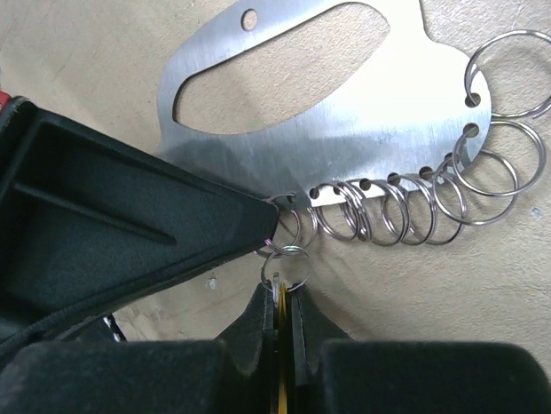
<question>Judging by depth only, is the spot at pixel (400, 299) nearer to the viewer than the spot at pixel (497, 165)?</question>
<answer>No.</answer>
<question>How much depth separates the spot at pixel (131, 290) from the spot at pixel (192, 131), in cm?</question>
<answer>5.9 cm.</answer>
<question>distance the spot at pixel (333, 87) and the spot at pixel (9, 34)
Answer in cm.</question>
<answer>24.8 cm.</answer>
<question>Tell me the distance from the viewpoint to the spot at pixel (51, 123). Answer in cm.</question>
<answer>11.6 cm.</answer>
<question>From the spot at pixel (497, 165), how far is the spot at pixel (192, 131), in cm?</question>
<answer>12.6 cm.</answer>
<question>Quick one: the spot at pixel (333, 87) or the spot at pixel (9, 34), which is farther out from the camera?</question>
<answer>The spot at pixel (9, 34).</answer>
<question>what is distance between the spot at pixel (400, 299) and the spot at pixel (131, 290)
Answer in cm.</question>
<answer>9.0 cm.</answer>
